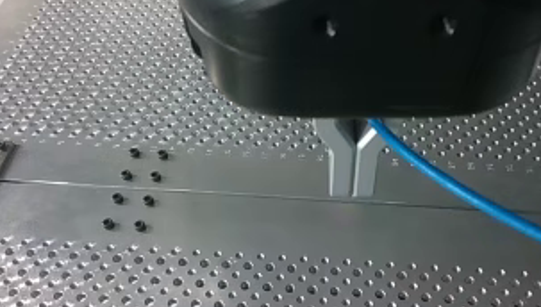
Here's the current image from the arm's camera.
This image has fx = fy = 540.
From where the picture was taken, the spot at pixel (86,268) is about 50.0 centimeters away.
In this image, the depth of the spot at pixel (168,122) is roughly 61.8 centimeters.
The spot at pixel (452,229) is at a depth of 50.9 centimeters.
